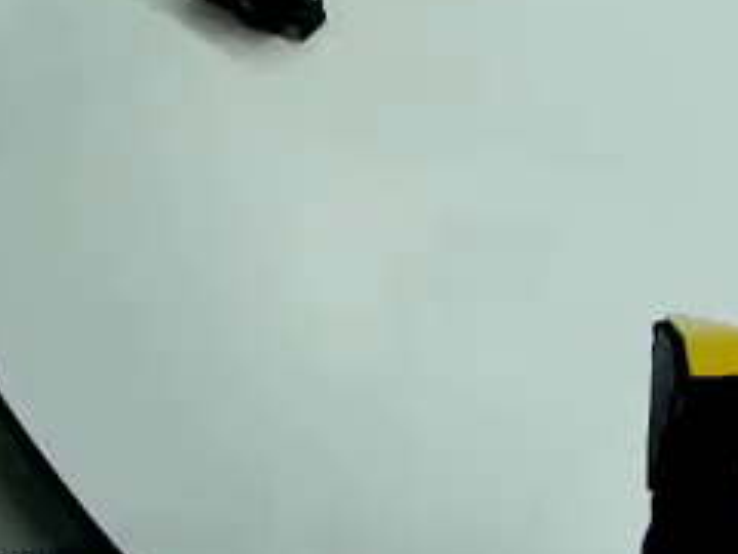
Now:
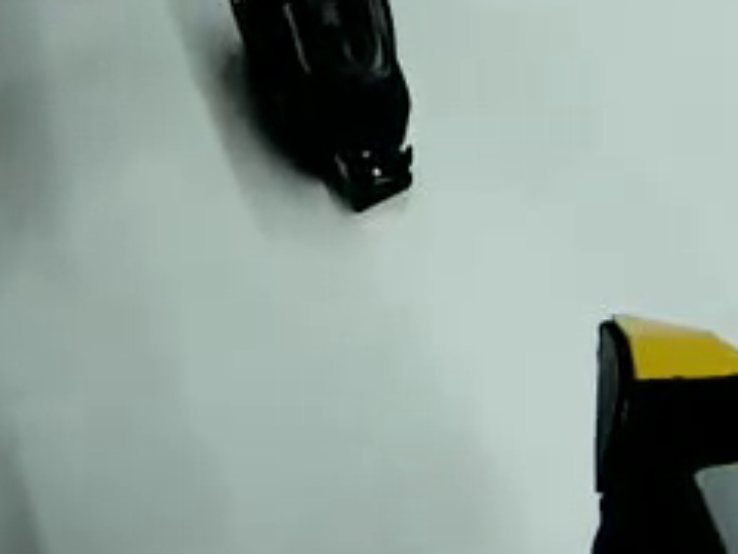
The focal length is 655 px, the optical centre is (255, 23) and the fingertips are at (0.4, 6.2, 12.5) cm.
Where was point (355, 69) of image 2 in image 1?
out of view
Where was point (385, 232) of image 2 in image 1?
[323, 45]
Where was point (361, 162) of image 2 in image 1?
[296, 11]
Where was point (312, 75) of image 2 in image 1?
out of view
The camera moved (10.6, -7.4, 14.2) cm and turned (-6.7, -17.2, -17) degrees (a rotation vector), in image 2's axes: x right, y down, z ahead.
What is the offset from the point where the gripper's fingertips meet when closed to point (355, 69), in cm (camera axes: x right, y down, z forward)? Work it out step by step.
Match in image 1: out of view, so can't triangulate
Depth ≈ 20.7 cm
Right of the camera = (x - centre x) × depth / focal length = (355 - 255) × 20.7 / 655 = 3.2 cm
Down from the camera = (y - centre y) × depth / focal length = (69 - 23) × 20.7 / 655 = 1.5 cm
Offset = (right, down, depth) - fingertips = (3.2, 1.5, 20.7) - (0.4, 6.2, 12.5) = (2.8, -4.7, 8.2) cm
If I closed now, would that point be between the fingertips? no
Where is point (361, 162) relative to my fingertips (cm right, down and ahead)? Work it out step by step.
Match in image 1: (296, 11)
Lens distortion: small
Without the rotation = (296, 11) rotated by (6.7, 17.2, 17) degrees = (516, -25)
Parallax in y = -25 - 162 = -187 px
Pixels from centre = -25 - 23 = -48 px
Depth = (focal length × move down - pixels from centre × move ahead) / parallax = (655 × (-7.4) - (-48) × 14.2) / (-187) = (-4847 - (-681.6)) / (-187) = -4165.4 / (-187) = 22.3 cm
Right of the camera ≈ 3.7 cm
Down from the camera ≈ 4.9 cm
Offset = (right, down, depth) - fingertips = (3.7, 4.9, 22.3) - (0.4, 6.2, 12.5) = (3.3, -1.3, 9.8) cm
If I closed now, would that point be between the fingertips? no
